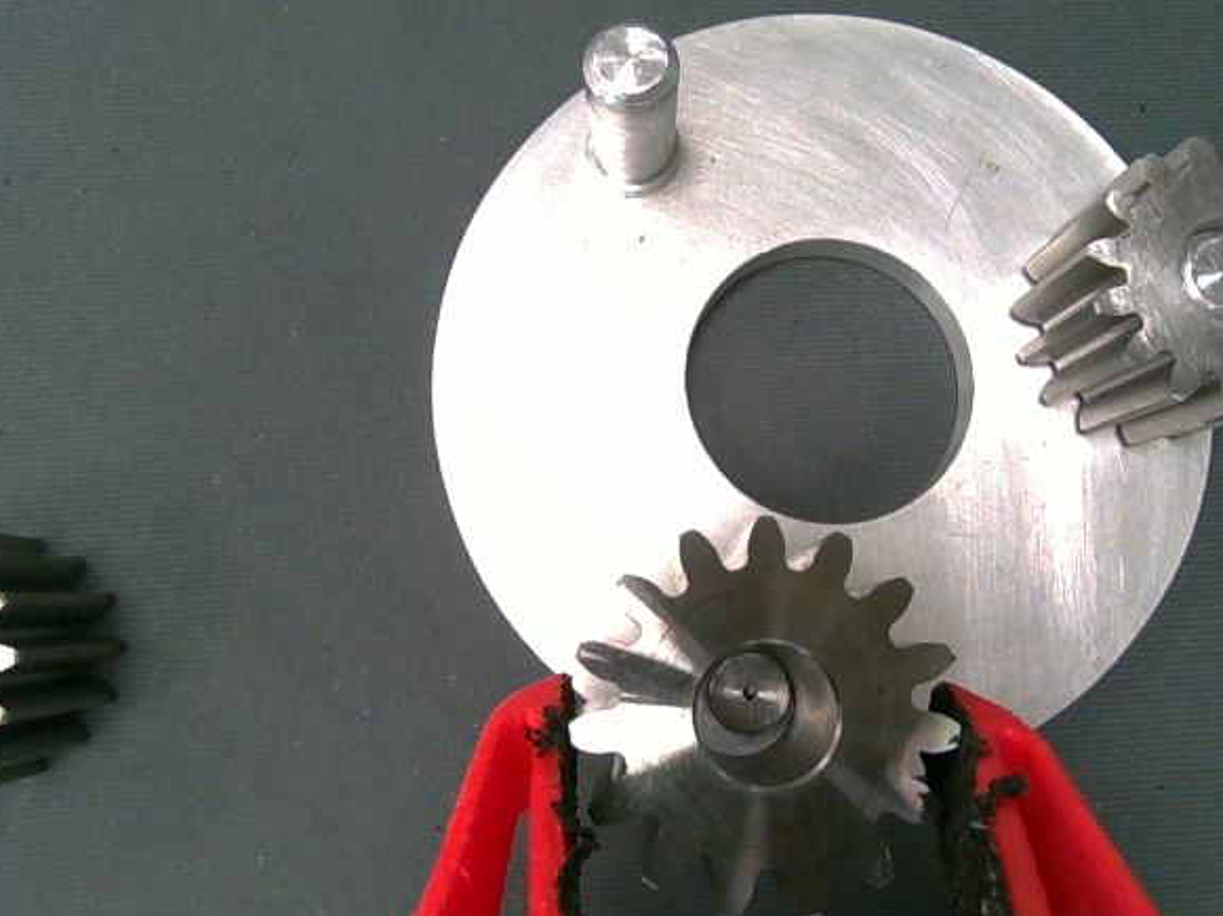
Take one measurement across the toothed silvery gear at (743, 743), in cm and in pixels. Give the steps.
True size ~ 3.8 cm
Endpoints: (690, 857), (842, 535)
Apparent size = sqrt((842 - 690)**2 + (857 - 535)**2) = 356 px
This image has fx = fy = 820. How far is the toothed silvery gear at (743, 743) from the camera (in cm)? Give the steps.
Distance from the camera = focal length * true size / apparent size = 820 * 3.8 / 356 = 8.8 cm
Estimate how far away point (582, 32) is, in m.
0.152
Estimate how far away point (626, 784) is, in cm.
8.5
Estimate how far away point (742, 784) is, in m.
0.084
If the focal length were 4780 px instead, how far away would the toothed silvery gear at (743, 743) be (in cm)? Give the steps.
Distance from the camera = focal length * true size / apparent size = 4780 * 3.8 / 356 = 51.0 cm
